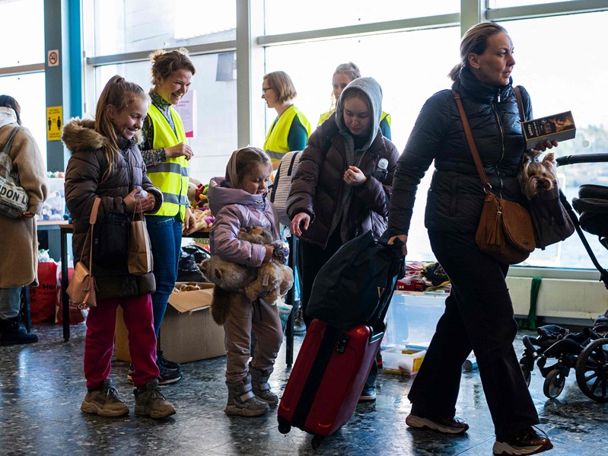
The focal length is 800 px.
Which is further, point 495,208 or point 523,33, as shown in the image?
point 523,33

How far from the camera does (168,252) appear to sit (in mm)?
3584

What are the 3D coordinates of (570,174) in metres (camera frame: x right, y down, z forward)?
(1.88, -0.38, 5.71)

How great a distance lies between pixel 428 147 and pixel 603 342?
1.33 m

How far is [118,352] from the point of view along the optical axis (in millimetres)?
4338

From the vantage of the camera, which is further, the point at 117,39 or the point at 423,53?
the point at 117,39

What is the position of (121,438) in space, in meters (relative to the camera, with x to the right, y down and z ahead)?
(-0.67, 0.78, 2.93)

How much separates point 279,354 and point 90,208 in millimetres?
1814

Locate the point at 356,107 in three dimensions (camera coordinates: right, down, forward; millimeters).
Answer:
(205, -471, 3143)

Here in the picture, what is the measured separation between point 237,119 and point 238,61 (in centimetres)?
50

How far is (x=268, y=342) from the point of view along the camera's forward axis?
10.7ft

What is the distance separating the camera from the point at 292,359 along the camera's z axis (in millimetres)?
4239

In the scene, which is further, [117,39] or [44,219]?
[117,39]

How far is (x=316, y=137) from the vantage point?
3313 millimetres

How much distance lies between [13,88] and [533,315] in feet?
20.8

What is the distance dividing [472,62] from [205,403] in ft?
5.93

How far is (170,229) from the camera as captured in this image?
3.60m

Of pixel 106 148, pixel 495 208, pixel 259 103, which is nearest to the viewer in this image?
pixel 495 208

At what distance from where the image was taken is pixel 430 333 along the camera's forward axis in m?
4.47

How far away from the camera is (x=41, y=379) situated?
3.93 meters

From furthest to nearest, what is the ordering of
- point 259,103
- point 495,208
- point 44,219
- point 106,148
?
point 259,103 > point 44,219 > point 106,148 > point 495,208

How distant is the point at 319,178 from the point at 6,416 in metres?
1.62

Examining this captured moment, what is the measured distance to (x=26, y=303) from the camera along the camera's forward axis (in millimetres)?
5178
